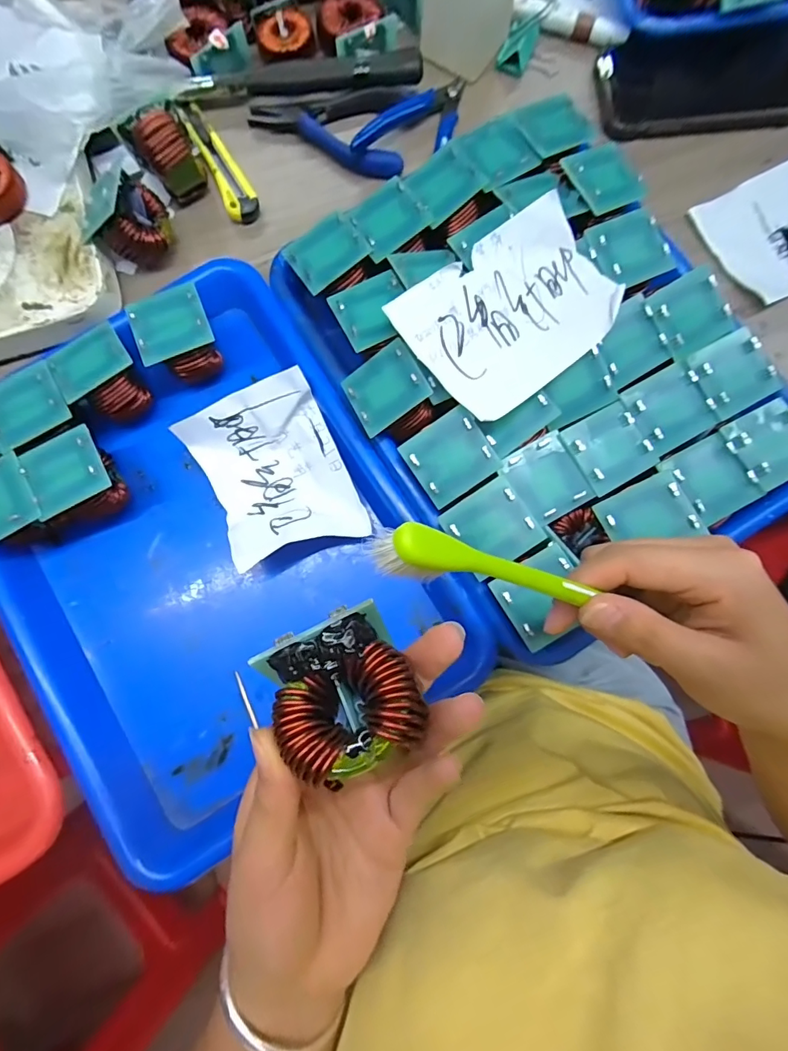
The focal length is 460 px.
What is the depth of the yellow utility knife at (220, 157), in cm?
35.5
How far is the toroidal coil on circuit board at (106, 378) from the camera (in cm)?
31.5
